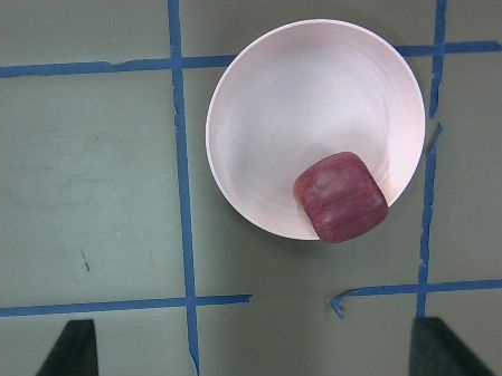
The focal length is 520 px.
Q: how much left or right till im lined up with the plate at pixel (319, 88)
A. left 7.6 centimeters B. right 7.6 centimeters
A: B
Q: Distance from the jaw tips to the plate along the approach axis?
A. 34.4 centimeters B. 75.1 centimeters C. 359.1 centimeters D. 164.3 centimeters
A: A
